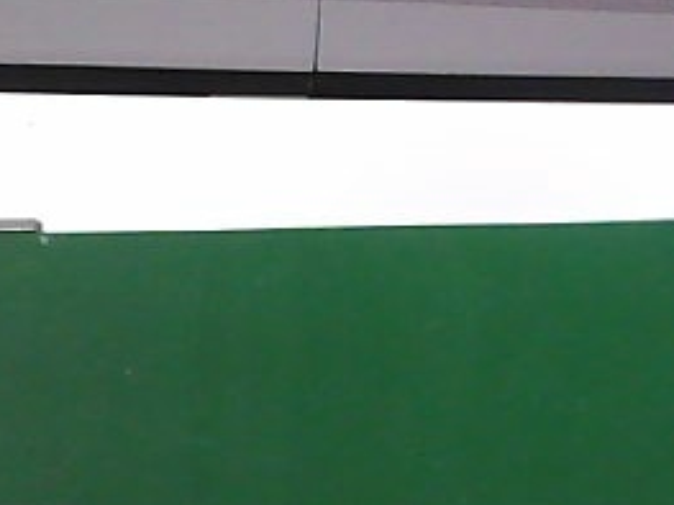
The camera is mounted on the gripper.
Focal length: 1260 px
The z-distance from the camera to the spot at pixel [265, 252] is 39.4 centimeters.
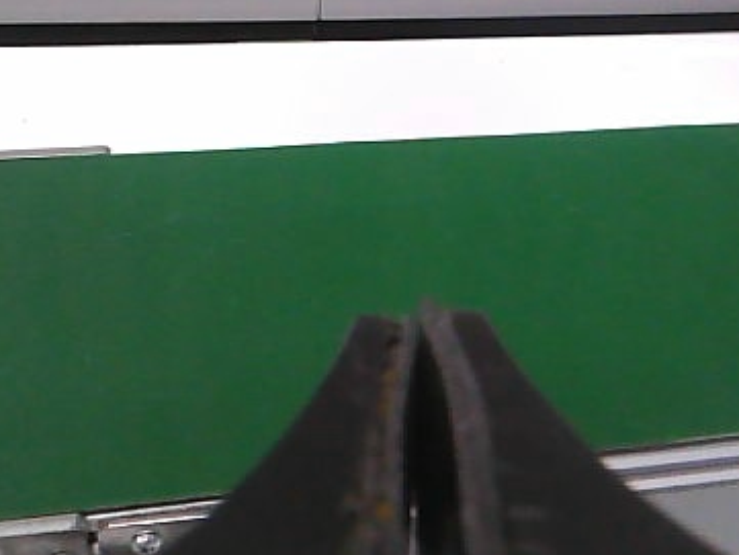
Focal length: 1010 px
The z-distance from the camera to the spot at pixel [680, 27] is 61.3 centimeters.
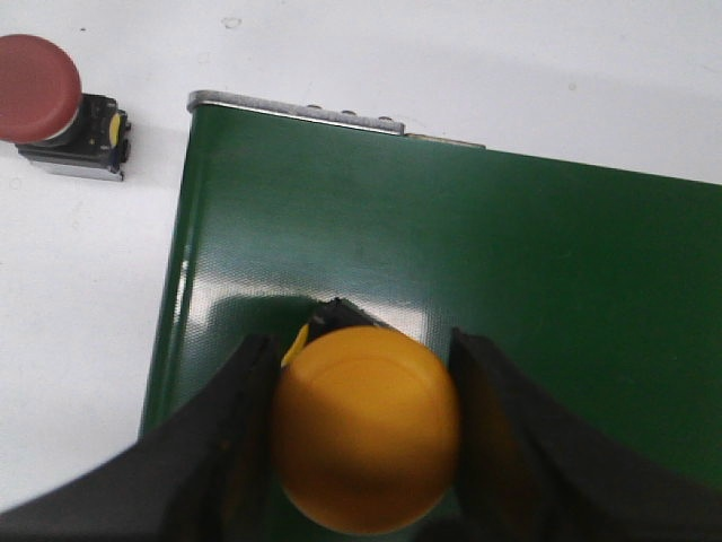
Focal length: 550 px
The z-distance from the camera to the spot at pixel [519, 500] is 7.4 centimeters.
